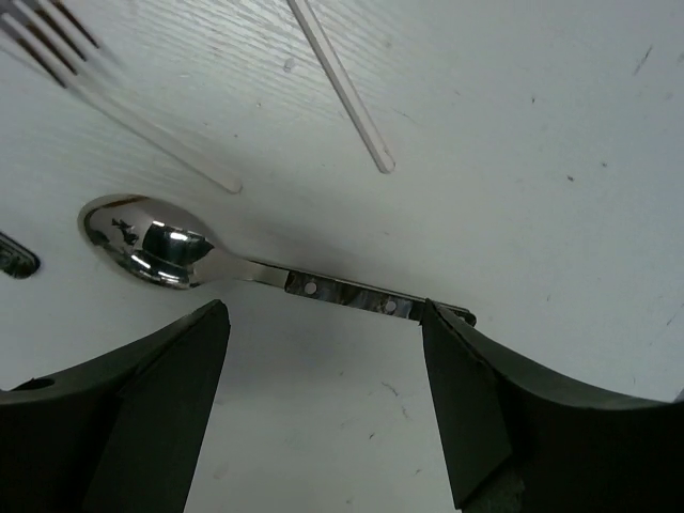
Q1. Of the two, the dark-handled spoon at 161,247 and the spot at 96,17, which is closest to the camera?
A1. spot at 96,17

